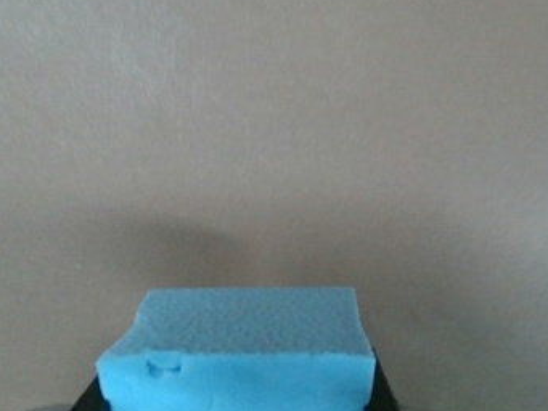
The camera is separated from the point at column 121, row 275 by 23 centimeters.
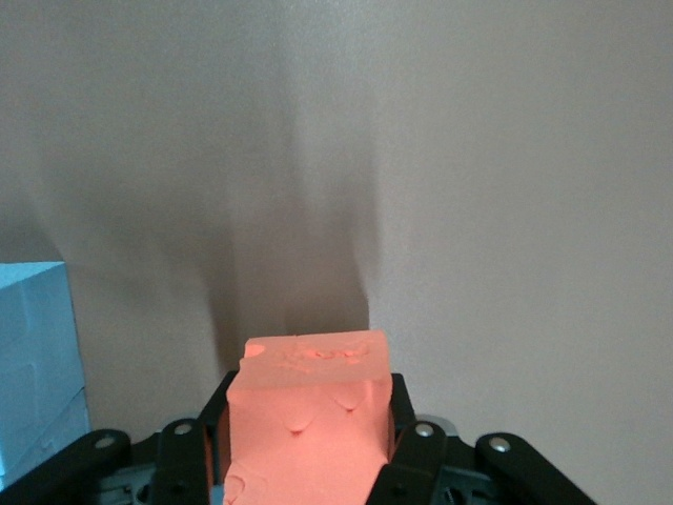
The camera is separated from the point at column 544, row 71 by 19 centimeters.
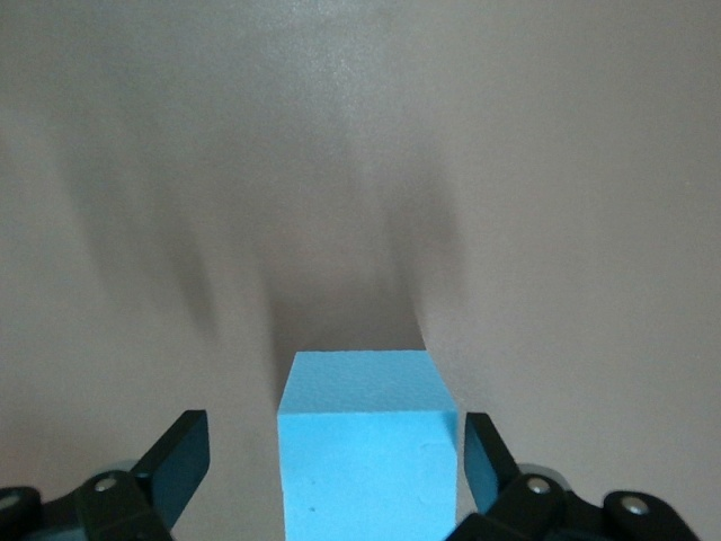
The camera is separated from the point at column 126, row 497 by 10 centimeters.
